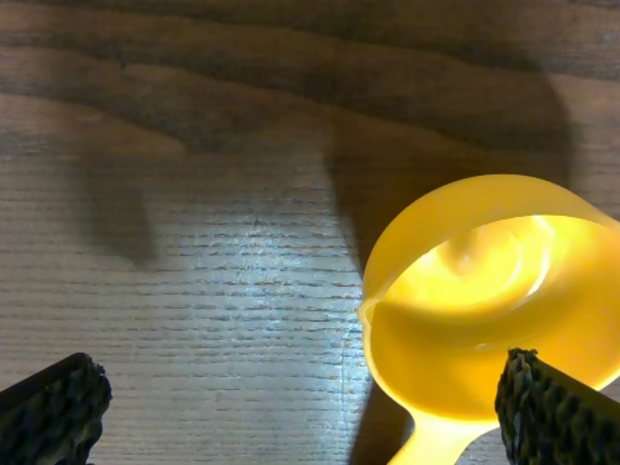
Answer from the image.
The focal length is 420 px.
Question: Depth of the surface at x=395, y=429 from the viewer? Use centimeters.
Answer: 15 cm

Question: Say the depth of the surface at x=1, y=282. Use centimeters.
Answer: 12 cm

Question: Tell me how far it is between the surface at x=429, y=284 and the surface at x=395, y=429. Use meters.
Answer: 0.06 m

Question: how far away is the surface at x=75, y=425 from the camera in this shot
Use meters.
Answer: 0.08 m

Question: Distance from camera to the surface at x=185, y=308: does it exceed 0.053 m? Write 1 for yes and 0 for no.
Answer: 1

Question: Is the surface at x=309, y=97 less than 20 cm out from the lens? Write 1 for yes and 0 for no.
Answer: 1

